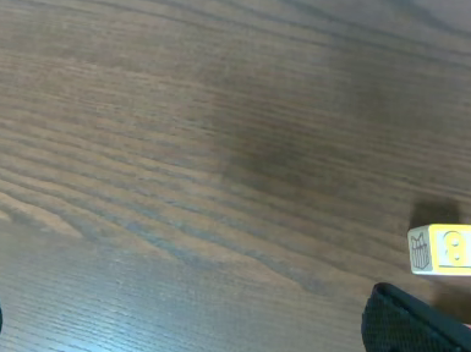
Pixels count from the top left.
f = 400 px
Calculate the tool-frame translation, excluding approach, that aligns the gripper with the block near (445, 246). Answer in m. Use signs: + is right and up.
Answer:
[0.164, -0.079]
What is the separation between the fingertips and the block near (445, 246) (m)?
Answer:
0.220
